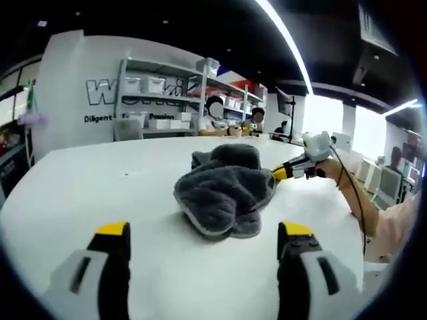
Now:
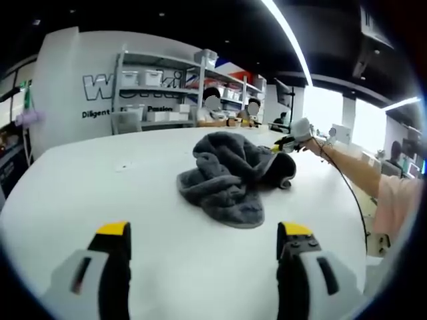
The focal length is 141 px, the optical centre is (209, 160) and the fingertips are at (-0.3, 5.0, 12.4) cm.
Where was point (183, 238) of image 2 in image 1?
[182, 245]
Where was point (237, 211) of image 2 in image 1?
[235, 222]
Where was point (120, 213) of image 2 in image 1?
[119, 217]
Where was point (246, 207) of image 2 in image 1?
[243, 218]
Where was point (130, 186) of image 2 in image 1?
[131, 193]
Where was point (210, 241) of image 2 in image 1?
[208, 248]
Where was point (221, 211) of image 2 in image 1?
[219, 220]
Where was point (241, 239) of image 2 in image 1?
[239, 247]
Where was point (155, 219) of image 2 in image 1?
[155, 226]
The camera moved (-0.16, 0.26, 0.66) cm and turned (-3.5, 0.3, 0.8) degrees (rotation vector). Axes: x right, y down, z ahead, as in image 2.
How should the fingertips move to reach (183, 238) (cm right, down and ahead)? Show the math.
Same point in image 1: (182, 245)
Lens distortion: too large to triangulate
Estimated depth ~ 17.1 cm
Right of the camera ~ -3.7 cm
Down from the camera ~ 10.8 cm
From the fingertips = (right, down, depth) - fingertips = (-3.7, 10.8, 17.1) - (-0.3, 5.0, 12.4) = (-3.4, 5.8, 4.7) cm
Between the fingers? no
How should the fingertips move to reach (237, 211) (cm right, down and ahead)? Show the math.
Same point in image 1: (235, 222)
Lens distortion: small
Corrected for the turn = (235, 222) rotated by (3.5, -0.3, -0.8) degrees = (234, 212)
Shift in x = 234 - 237 = -3 px, too small to triangulate
Estimated depth ~ 20.9 cm
Right of the camera ~ 4.5 cm
Down from the camera ~ 8.1 cm
From the fingertips = (right, down, depth) - fingertips = (4.5, 8.1, 20.9) - (-0.3, 5.0, 12.4) = (4.8, 3.1, 8.5) cm
Between the fingers? no
